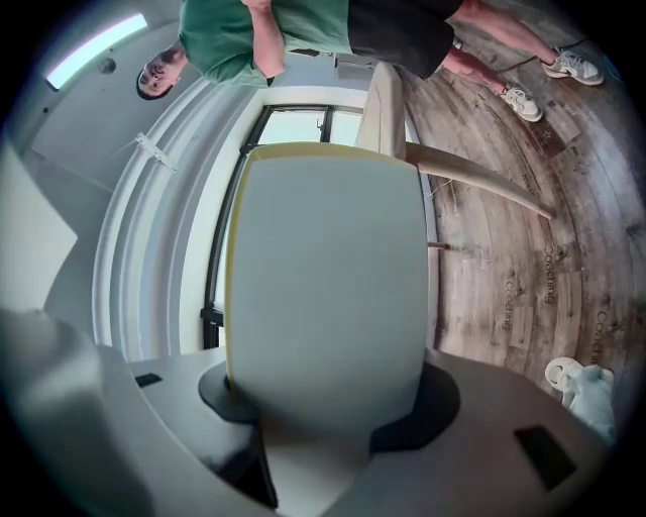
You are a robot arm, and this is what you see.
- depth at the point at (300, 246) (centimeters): 5.6
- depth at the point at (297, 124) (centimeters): 147.6
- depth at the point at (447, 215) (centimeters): 83.6
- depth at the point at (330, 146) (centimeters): 6.1
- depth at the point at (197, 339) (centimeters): 97.5
